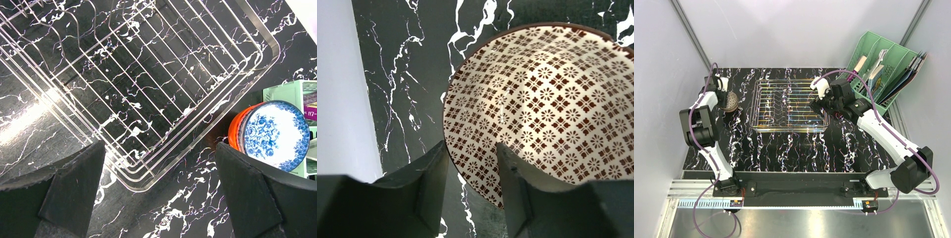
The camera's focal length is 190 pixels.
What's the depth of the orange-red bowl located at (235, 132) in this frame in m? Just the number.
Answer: 0.334
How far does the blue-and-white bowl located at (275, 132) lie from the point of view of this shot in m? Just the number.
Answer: 0.351
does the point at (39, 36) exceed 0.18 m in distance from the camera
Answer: yep
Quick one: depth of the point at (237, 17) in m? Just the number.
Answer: 0.408
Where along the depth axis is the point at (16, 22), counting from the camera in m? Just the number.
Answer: 0.321
